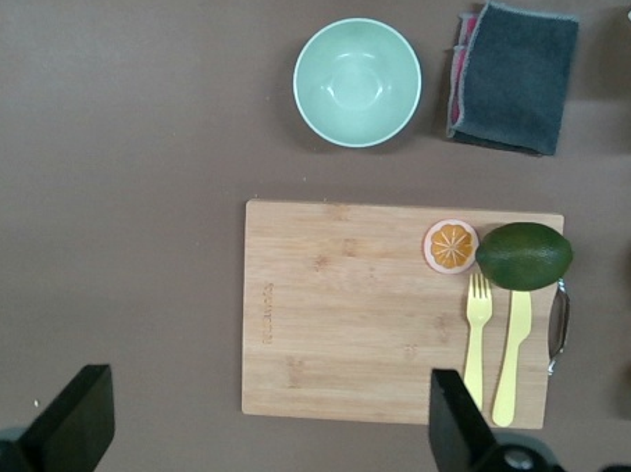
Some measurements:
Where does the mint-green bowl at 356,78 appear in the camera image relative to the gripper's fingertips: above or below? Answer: Above.
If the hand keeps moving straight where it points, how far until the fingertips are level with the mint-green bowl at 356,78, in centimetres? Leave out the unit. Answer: 39.9
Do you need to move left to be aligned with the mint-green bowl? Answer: No.
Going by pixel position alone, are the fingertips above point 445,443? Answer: Yes.
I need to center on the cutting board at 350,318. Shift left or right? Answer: right
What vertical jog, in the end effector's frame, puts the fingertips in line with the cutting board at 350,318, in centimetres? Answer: down: 12.9
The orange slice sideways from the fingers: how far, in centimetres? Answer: right: 15.9
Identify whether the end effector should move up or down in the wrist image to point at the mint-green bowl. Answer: up
